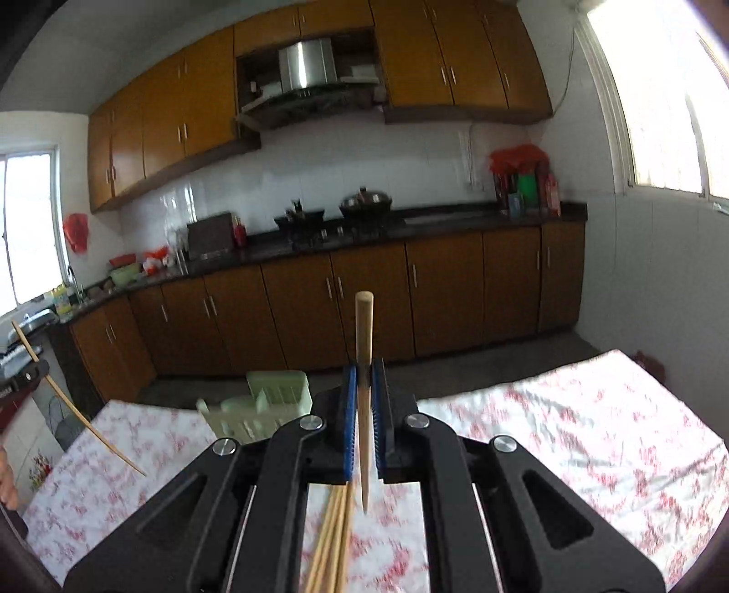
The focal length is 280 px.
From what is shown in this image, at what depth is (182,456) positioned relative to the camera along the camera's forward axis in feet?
1.122

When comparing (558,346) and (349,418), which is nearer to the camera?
(349,418)

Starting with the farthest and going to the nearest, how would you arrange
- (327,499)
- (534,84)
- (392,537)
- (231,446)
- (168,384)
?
(168,384), (534,84), (327,499), (392,537), (231,446)

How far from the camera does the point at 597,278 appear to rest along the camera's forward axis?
4.161 ft

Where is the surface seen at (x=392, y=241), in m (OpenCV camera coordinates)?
(0.140, -0.266, 1.360)

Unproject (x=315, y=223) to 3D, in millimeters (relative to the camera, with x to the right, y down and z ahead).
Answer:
(-279, -419, 1574)

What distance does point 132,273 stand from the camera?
1.749 m

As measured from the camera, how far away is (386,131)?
5.531ft

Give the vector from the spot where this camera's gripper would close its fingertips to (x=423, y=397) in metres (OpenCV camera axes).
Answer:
(0.298, 0.465, 1.193)

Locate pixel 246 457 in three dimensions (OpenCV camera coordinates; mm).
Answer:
(-35, 47, 68)

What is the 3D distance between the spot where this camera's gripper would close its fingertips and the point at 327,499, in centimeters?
26.7

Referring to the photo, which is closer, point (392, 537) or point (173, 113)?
point (392, 537)

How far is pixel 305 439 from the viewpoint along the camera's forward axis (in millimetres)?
71

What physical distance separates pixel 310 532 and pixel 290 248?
1.386 meters

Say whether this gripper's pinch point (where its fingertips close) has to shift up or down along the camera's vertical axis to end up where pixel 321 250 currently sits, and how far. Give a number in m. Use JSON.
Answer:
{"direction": "up", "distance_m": 0.265}

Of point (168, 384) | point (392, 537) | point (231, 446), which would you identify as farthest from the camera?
point (168, 384)

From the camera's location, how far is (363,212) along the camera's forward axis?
1521 millimetres

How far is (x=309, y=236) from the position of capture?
1569 millimetres

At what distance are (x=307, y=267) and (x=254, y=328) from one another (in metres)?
0.488

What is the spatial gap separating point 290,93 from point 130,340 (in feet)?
6.212

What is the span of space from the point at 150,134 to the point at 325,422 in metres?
2.253

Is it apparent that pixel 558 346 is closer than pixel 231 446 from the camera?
No

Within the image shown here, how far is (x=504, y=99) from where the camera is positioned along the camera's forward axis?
125.7cm

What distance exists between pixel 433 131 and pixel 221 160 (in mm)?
1555

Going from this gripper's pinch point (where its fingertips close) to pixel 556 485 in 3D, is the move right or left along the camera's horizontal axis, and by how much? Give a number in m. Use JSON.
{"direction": "right", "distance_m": 0.047}

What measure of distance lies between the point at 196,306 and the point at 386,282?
1.130m

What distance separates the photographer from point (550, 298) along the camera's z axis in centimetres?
144.1
